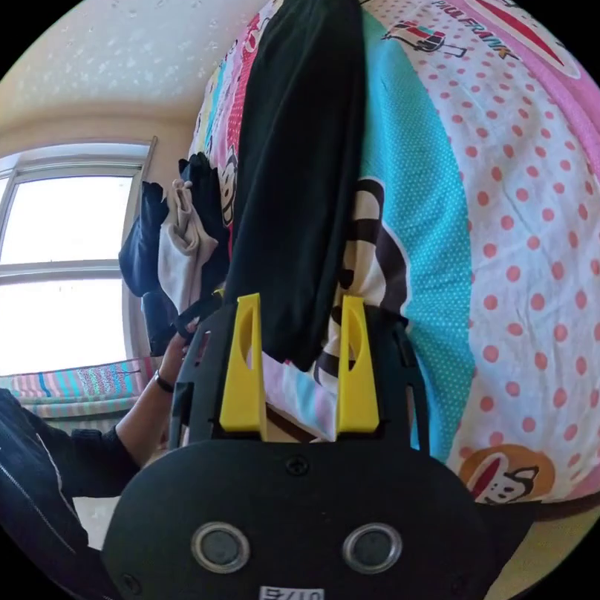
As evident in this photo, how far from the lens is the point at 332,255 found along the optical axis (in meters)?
0.147

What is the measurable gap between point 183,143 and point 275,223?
1.365 m

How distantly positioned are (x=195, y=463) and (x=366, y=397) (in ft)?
0.191

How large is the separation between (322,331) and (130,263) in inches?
21.55

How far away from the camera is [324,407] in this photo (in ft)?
0.502

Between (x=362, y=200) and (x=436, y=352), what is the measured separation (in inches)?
4.27

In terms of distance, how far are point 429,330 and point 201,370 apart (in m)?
0.110

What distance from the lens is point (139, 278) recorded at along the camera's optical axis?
1.346ft

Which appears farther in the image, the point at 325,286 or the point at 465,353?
the point at 325,286

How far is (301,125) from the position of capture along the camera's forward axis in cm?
14.5

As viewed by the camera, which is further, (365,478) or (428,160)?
(428,160)

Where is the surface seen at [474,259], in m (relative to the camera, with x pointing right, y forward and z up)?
(0.083, 0.079, 0.020)

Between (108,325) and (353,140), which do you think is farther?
(108,325)

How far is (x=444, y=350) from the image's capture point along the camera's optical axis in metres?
0.089

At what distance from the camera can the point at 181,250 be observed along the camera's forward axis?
31.1 centimetres

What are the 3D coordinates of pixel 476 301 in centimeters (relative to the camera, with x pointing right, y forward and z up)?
(8.3, 7.8, 0.0)

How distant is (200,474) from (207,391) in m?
0.032

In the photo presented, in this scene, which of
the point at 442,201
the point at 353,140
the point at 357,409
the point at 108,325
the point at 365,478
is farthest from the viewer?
the point at 108,325

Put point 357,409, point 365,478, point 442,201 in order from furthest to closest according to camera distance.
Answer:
point 442,201
point 357,409
point 365,478

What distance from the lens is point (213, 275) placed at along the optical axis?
0.371 meters

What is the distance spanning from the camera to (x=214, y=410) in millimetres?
62

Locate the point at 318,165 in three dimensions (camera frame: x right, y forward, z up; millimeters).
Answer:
(15, 148, 107)

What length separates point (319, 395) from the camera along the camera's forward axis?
158 millimetres
